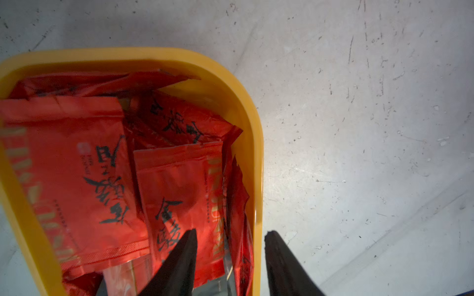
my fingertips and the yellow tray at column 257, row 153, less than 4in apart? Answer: Yep.
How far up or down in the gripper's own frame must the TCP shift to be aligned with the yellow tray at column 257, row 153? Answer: Up: 1.6in.
